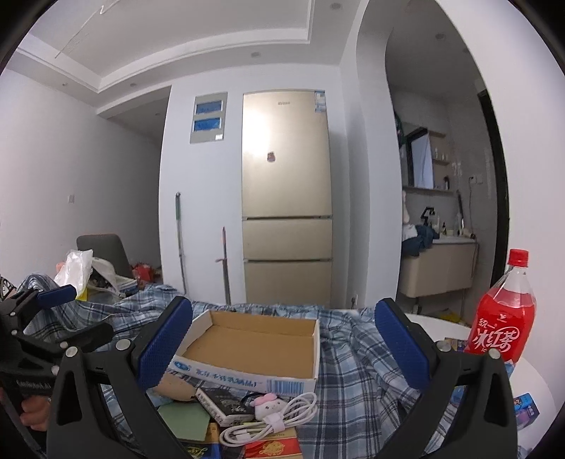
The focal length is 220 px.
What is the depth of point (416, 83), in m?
1.421
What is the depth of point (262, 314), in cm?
48.8
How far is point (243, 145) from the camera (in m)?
1.196
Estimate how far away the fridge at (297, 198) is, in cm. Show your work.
True size ≈ 50.8 cm
Opposite edges: (242, 198), (331, 198)
Apparent size = 331 - 242 = 89 px
Depth = focal length · true size / apparent size = 220 · 50.8 / 89 = 125.6 cm
